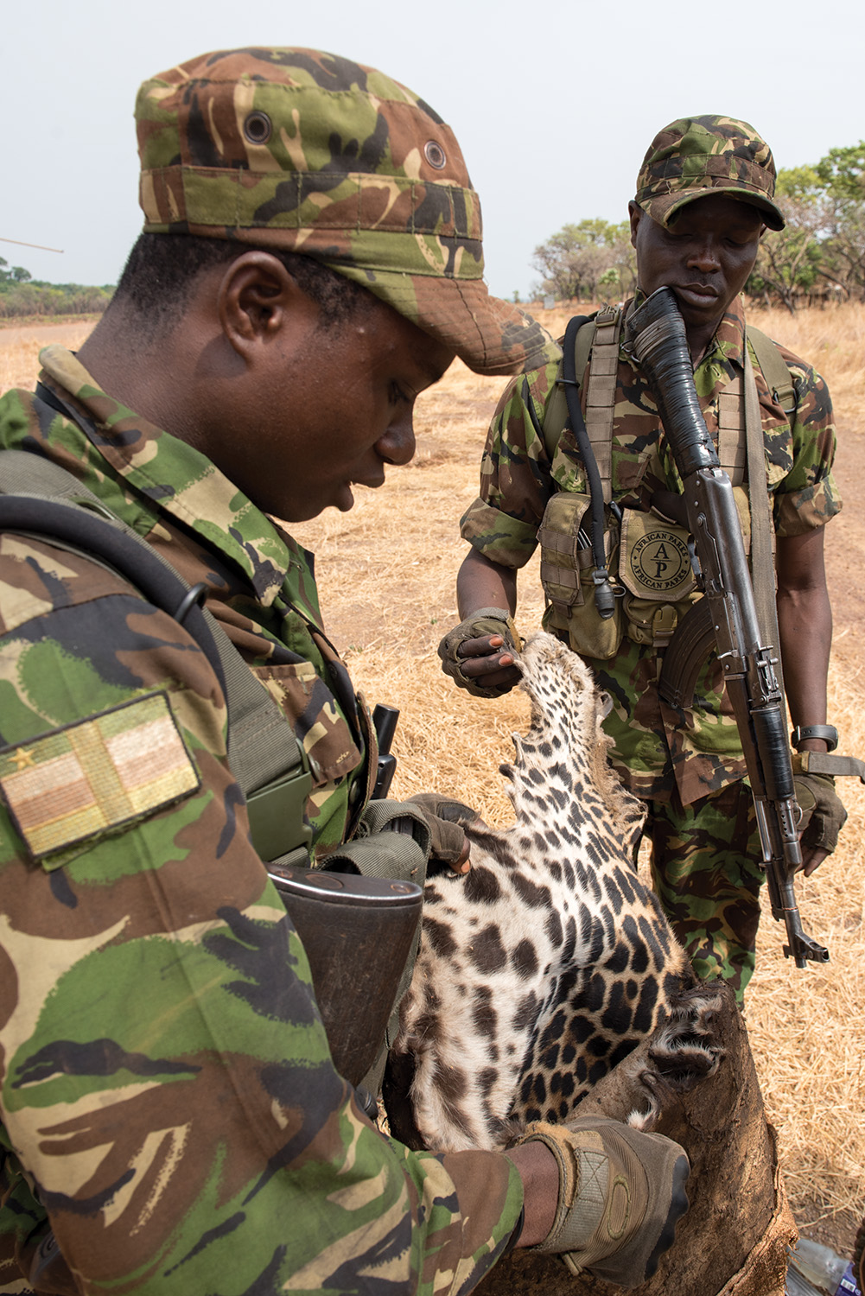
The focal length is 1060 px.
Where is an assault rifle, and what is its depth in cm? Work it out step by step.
Location: (724, 609)
Opposite edges: (657, 293), (802, 967)
Size in the image = √((802 − 657)² + (967 − 293)²) = 689 px
Actual size ≈ 76.2 cm
Distance = focal length × actual size ÷ size in the image = 1060 × 76.2 ÷ 689 = 117.2 cm
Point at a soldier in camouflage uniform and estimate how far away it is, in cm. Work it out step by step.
Location: (518, 486)
Opposite edges: (673, 123), (699, 972)
Size in the image = √((699 − 673)² + (972 − 123)²) = 849 px
Actual size ≈ 103.2 cm
Distance = focal length × actual size ÷ size in the image = 1060 × 103.2 ÷ 849 = 128.8 cm
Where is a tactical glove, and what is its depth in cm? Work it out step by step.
Location: (613, 1197)
Opposite edges: (593, 1117), (636, 1286)
Size in the image = √((636 − 593)² + (1286 − 1117)²) = 174 px
Actual size ≈ 11.9 cm
Distance = focal length × actual size ÷ size in the image = 1060 × 11.9 ÷ 174 = 72.5 cm
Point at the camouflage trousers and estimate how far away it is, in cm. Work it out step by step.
Location: (711, 879)
Opposite edges: (698, 801), (740, 1000)
Size in the image = √((740 − 698)² + (1000 − 801)²) = 203 px
Actual size ≈ 26.5 cm
Distance = focal length × actual size ÷ size in the image = 1060 × 26.5 ÷ 203 = 138.4 cm
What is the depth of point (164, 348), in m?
0.69
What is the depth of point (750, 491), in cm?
121.8
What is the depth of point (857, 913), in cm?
179.3
